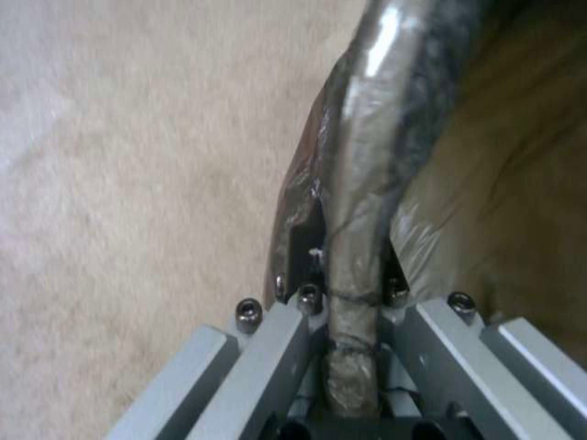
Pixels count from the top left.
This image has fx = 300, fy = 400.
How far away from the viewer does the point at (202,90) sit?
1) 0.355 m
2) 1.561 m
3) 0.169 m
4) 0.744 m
1
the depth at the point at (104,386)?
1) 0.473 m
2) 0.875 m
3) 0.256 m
3
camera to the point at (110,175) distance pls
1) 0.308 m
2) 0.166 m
1
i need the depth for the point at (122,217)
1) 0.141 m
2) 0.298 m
2
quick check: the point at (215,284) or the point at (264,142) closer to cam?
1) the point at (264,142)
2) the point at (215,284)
2
